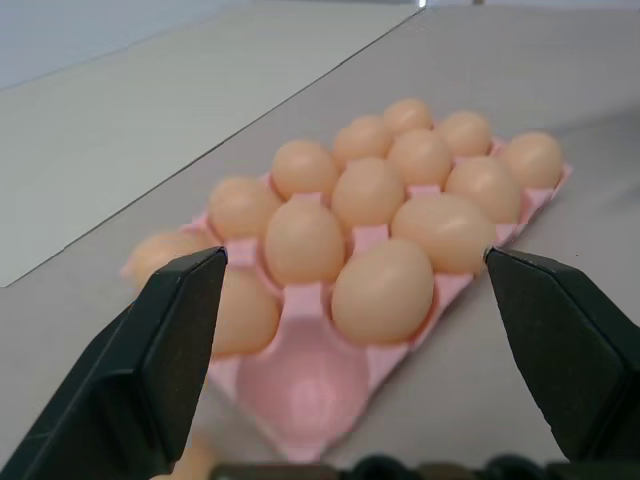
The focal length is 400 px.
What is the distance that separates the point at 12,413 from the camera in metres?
0.171

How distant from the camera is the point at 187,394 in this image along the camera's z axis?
0.073m

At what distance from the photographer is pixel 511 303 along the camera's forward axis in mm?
91

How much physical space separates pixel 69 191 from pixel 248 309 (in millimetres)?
231

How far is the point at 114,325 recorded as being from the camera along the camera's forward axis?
66mm

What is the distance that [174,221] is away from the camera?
26.3 cm

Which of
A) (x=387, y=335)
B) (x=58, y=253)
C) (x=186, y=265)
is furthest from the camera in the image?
(x=58, y=253)

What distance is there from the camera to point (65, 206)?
290mm

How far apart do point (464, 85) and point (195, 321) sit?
0.400 metres

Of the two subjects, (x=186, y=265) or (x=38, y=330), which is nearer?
(x=186, y=265)

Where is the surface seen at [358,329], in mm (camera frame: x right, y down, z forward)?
(15, 35, 155)

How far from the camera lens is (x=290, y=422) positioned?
14.7 cm

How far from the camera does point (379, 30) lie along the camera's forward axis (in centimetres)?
57.2

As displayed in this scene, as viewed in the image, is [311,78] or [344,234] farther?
[311,78]

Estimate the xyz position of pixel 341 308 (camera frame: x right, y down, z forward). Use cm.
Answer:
(0.9, 2.7, 15.8)

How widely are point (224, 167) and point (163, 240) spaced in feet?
0.447

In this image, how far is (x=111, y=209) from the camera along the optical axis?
0.921 feet

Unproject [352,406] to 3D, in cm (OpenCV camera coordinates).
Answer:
(1.2, 6.1, 14.5)

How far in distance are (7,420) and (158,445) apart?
0.156 meters

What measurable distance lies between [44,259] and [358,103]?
289 mm

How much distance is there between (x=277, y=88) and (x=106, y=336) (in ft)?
1.330

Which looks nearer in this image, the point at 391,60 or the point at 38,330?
the point at 38,330

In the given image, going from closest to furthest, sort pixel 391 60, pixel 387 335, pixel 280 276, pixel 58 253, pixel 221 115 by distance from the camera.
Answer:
1. pixel 387 335
2. pixel 280 276
3. pixel 58 253
4. pixel 221 115
5. pixel 391 60
